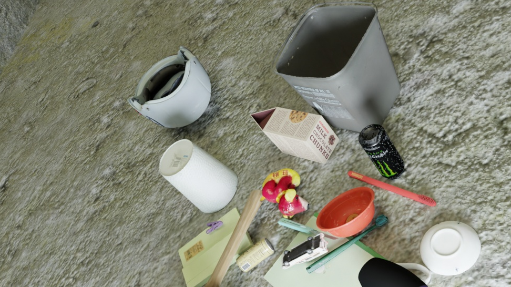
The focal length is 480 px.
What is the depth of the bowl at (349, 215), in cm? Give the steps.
Endpoints: (316, 225), (374, 195)
Real span ~ 12.8 cm
Span in pixels = sqrt((374 - 316)**2 + (225 - 195)**2) = 65 px
Depth = focal length * real span / span in pixels = 480 * 12.8 / 65 = 94.5 cm
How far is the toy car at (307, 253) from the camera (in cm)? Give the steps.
Endpoints: (282, 262), (327, 242)
Real span ~ 10.0 cm
Span in pixels = sqrt((327 - 282)**2 + (262 - 242)**2) = 49 px
Depth = focal length * real span / span in pixels = 480 * 10.0 / 49 = 98.0 cm
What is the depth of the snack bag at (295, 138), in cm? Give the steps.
Endpoints: (251, 116), (338, 140)
Real span ~ 21.5 cm
Span in pixels = sqrt((338 - 251)**2 + (140 - 116)**2) = 90 px
Depth = focal length * real span / span in pixels = 480 * 21.5 / 90 = 114.7 cm
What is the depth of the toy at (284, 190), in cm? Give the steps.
Endpoints: (286, 168), (286, 218)
Real span ~ 11.1 cm
Span in pixels = 218 - 168 = 50 px
Depth = focal length * real span / span in pixels = 480 * 11.1 / 50 = 106.6 cm
